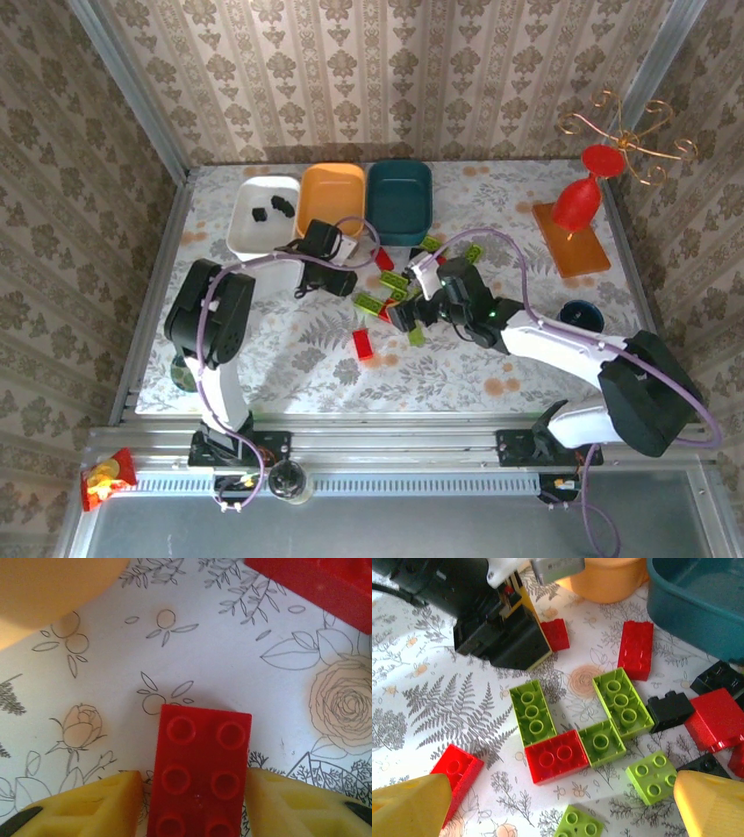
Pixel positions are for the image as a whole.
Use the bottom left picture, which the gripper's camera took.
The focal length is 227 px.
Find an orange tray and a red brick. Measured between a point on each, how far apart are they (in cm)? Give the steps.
Orange tray: pixel (52, 588), depth: about 7.0 cm
Red brick: pixel (201, 761), depth: about 7.6 cm
Offset in the image plane: about 7.3 cm
Depth offset = 7.6 - 7.0 = 0.6 cm
Total distance = sqrt(offset in the image plane^2 + depth offset^2) = sqrt(7.3^2 + 0.6^2) = 7.3 cm
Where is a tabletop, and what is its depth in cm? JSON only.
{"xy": [243, 662], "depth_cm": 9.7}
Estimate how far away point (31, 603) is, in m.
0.071
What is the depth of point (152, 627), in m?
0.097
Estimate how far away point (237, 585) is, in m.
0.098
